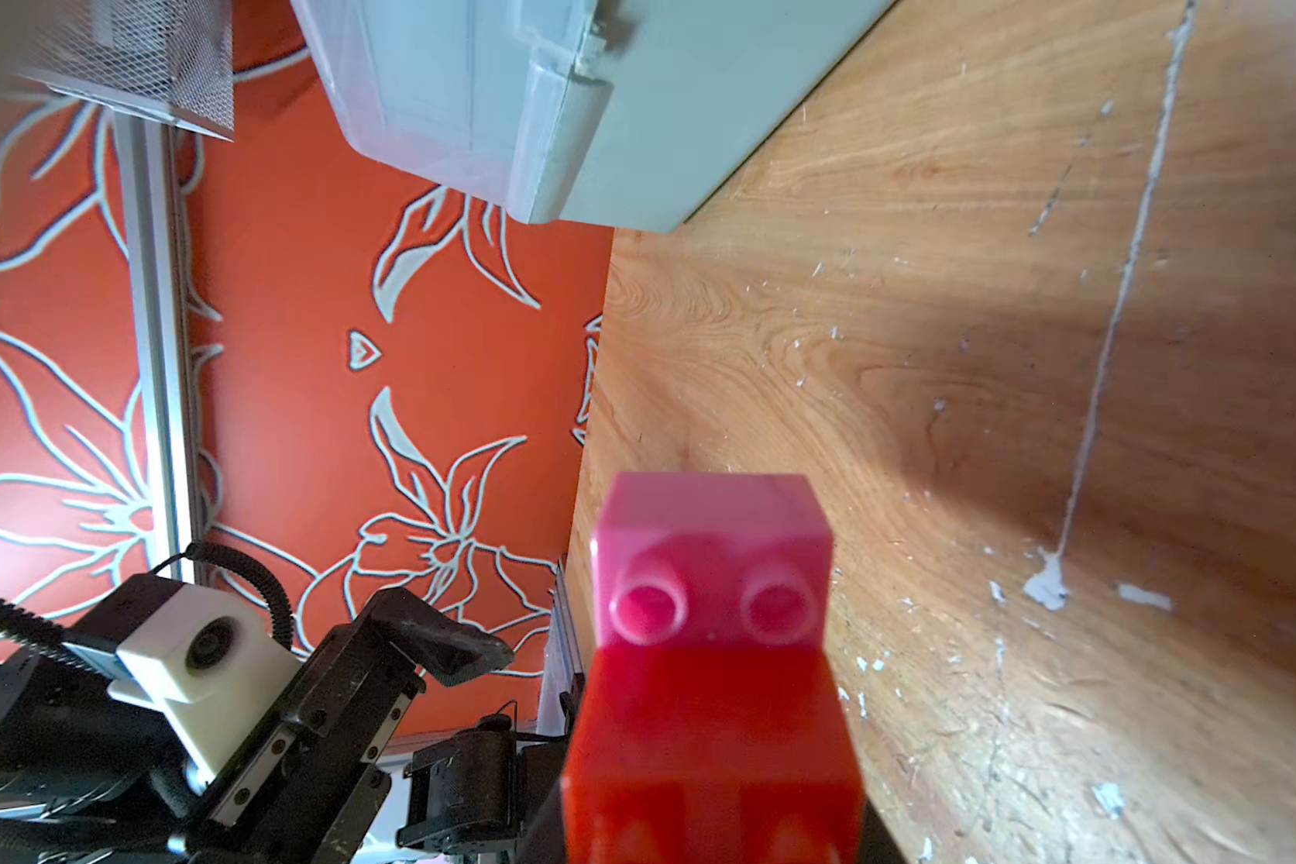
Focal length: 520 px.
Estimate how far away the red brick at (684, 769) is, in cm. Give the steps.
Physical size ≈ 3.4 cm
Endpoints: (566, 767), (859, 772)
Apparent size = √((859 - 566)² + (772 - 767)²) = 293 px
Depth = focal length × physical size / apparent size = 520 × 3.4 / 293 = 6.0 cm
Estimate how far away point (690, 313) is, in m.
0.370
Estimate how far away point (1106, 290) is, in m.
0.124
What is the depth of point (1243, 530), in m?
0.099
